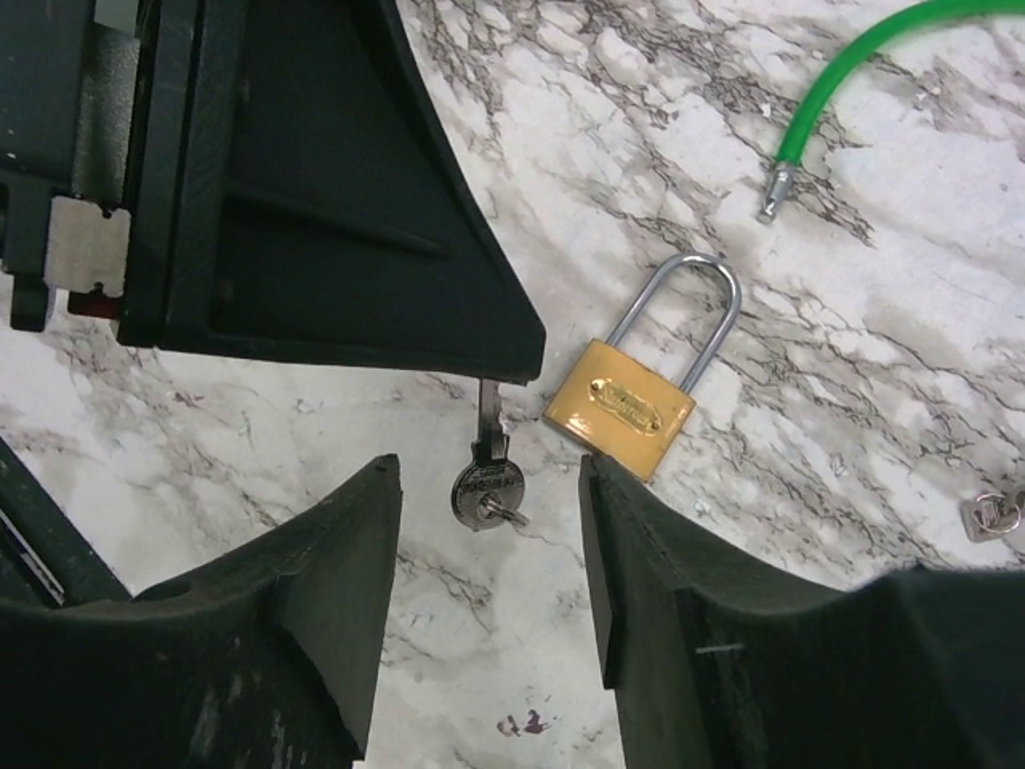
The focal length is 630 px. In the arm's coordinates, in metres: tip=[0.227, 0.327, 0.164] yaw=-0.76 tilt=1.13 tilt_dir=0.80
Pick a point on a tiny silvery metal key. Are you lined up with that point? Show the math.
Tiny silvery metal key: pixel (484, 484)
Spot straight below the gripper: (493, 472)
Offset right in the image ≈ -0.001 m
Offset up in the image ≈ -0.003 m
Image right, in the arm's axes = (cos(yaw), sin(yaw)) = (cos(-0.76), sin(-0.76)) = (0.725, -0.689)
Image up, in the arm's axes = (-sin(yaw), cos(yaw)) = (0.689, 0.725)
Move = offset right * image right + offset up * image up = -0.001 * (0.725, -0.689) + (-0.003) * (0.689, 0.725) = (-0.003, -0.001) m
New position = tip + move = (0.227, 0.327) + (-0.003, -0.001) = (0.224, 0.326) m
Distance to move = sqrt((-0.003)^2 + (-0.001)^2) = 0.003 m
Lined up (within 0.02 m)? 0.003 < 0.02, so yes
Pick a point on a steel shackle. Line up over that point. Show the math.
Steel shackle: pixel (638, 306)
Spot straight below the gripper: (493, 472)
Offset right in the image ≈ 0.068 m
Offset up in the image ≈ 0.099 m
Image right, in the arm's axes = (cos(yaw), sin(yaw)) = (cos(-0.76), sin(-0.76)) = (0.725, -0.689)
Image up, in the arm's axes = (-sin(yaw), cos(yaw)) = (0.689, 0.725)
Move = offset right * image right + offset up * image up = 0.068 * (0.725, -0.689) + 0.099 * (0.689, 0.725) = (0.118, 0.025) m
New position = tip + move = (0.227, 0.327) + (0.118, 0.025) = (0.345, 0.352) m
Distance to move = sqrt(0.118^2 + 0.025^2) = 0.121 m
Lined up already (within 0.02 m)? 0.121 >= 0.02, so no
